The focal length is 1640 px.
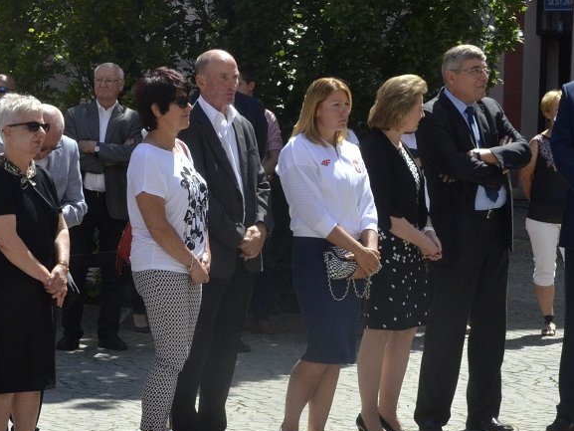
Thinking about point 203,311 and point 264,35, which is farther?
point 264,35

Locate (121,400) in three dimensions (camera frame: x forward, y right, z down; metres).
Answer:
(9.10, -0.92, 1.03)

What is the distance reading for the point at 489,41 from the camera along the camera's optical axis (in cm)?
1245

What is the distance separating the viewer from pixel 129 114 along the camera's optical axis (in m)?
11.2

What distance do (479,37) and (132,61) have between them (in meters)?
2.56

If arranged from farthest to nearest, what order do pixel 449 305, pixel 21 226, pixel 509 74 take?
1. pixel 509 74
2. pixel 449 305
3. pixel 21 226

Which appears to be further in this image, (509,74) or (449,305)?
(509,74)

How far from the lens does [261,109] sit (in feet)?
34.3

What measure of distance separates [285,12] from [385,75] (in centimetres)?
86

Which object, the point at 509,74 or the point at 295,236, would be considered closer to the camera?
the point at 295,236

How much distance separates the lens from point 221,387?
7.83 meters

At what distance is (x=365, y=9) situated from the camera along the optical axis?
1159 cm

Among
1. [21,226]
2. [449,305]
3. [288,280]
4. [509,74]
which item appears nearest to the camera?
[21,226]

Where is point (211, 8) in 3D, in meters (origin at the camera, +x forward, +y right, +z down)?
(12.50, -0.57, -1.57)

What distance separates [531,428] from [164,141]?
2.72 metres

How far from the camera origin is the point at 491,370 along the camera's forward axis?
8.60 meters

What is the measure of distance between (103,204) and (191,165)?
153 inches

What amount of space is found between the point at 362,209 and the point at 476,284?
3.59ft

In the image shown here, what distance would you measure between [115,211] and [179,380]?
11.7 ft

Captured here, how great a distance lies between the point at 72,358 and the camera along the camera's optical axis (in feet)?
34.2

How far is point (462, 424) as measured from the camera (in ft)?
29.0

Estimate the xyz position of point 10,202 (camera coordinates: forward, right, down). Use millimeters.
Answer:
(7051, -1193, -57)

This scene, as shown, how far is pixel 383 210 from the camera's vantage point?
8.18m
